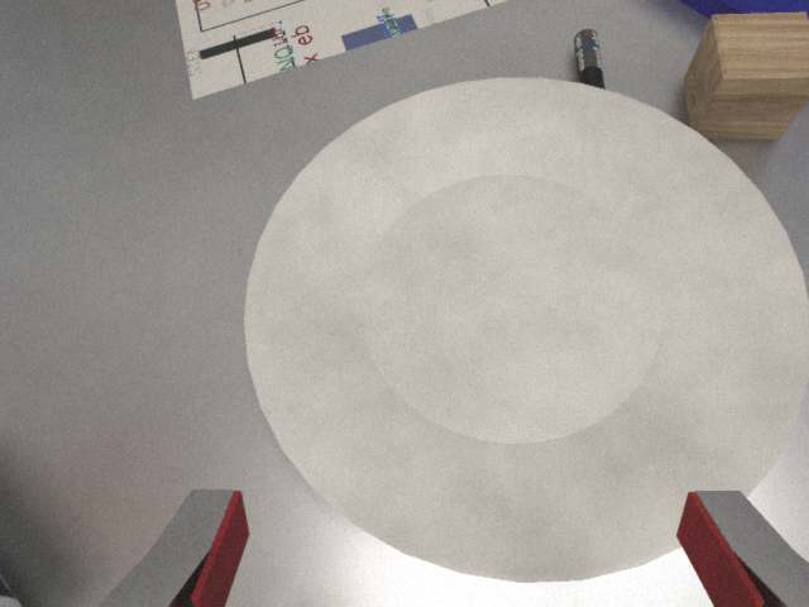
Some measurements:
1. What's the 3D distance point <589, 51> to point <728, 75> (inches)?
3.4in.
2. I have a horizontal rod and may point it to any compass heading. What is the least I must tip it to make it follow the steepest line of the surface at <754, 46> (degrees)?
0°.
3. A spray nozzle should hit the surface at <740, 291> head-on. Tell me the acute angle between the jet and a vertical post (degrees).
21°.
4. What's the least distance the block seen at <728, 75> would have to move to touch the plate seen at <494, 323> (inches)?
0.6in.
